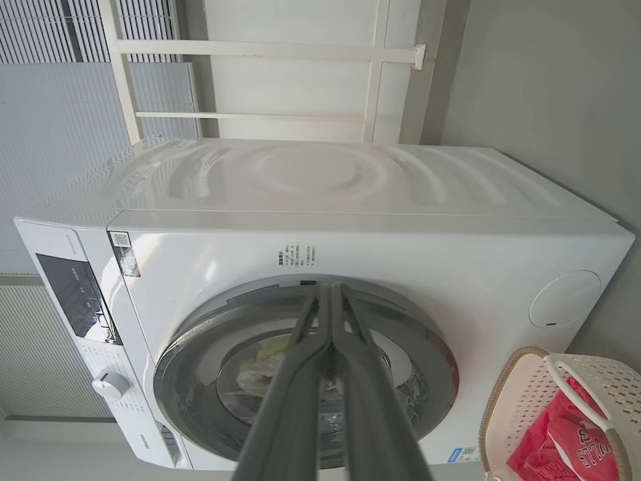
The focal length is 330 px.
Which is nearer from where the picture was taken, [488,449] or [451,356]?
[451,356]

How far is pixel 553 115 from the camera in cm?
56.5

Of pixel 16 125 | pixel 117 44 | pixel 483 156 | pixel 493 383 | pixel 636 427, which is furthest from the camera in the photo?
pixel 16 125

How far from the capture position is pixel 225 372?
1.617 feet

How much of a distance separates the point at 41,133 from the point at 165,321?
3.403 ft

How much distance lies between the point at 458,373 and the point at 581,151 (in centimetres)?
39.7

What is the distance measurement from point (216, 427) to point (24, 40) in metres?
1.216

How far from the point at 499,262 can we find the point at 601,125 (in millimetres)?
280

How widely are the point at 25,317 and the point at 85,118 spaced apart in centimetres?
97.2

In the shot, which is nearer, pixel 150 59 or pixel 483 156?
pixel 483 156

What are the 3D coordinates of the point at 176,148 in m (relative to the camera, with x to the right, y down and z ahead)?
(-0.290, -0.186, 0.656)

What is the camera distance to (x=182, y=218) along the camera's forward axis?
0.413 meters

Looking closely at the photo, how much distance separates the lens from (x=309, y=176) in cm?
54.1

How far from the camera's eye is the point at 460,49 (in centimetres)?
87.9

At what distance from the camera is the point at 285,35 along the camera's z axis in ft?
3.221

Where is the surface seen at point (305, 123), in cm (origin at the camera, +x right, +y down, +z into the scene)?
(-5.0, -39.2, 109.6)

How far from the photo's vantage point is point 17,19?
2.934ft

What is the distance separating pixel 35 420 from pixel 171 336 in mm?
2047

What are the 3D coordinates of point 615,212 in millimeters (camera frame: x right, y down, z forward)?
(415, -40, 446)

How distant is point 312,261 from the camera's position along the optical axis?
1.312 feet

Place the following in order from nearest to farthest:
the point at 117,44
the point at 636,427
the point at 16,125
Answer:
the point at 636,427
the point at 117,44
the point at 16,125

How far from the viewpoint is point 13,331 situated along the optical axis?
142.4cm

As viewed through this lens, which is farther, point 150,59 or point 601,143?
point 150,59
